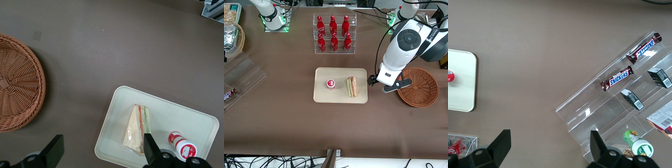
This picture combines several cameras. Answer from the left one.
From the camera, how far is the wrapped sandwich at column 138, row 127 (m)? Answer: 0.396 metres
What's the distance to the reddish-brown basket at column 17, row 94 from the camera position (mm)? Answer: 437 millimetres
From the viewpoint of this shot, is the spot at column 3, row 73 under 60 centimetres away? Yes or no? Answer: Yes
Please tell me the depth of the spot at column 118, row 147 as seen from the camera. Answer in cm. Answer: 46.9 centimetres
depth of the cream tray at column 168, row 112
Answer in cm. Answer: 46.1 centimetres
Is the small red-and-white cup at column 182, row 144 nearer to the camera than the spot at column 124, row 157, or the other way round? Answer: The small red-and-white cup at column 182, row 144
